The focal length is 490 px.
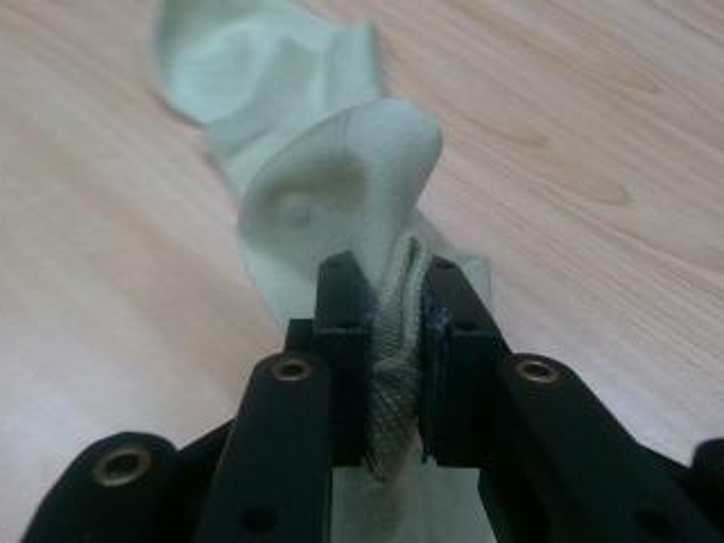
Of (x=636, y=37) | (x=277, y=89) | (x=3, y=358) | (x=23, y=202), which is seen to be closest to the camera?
(x=3, y=358)

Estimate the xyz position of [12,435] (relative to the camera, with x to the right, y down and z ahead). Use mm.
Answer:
(-118, 55, 158)

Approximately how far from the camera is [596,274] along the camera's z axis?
0.198m

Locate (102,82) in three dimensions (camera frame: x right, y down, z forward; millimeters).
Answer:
(-118, -86, 217)

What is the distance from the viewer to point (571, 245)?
0.202m

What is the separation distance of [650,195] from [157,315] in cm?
20.8

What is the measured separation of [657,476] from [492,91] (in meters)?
0.207

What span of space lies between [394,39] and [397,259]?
7.08 inches

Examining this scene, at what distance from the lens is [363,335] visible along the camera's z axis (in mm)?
78

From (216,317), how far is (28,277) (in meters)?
0.075

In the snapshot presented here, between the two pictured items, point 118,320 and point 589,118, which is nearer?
point 118,320

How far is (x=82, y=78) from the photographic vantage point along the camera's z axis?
217mm

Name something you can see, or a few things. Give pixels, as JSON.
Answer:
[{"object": "pale green sock", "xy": [345, 204]}]

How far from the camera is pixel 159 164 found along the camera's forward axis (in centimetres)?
20.3

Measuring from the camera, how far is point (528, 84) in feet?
0.763

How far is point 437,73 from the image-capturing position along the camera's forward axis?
0.760 feet

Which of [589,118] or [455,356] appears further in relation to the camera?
[589,118]

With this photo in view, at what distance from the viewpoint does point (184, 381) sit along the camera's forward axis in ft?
0.559
